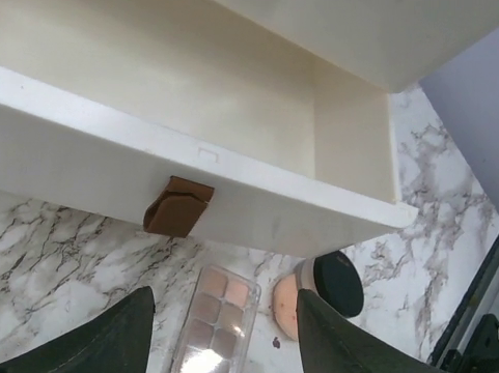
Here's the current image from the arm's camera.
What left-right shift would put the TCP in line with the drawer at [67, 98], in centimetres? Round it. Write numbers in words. Five centimetres left
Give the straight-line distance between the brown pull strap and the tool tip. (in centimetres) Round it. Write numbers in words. Five centimetres
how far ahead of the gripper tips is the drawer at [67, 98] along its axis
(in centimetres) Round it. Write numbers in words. Five centimetres
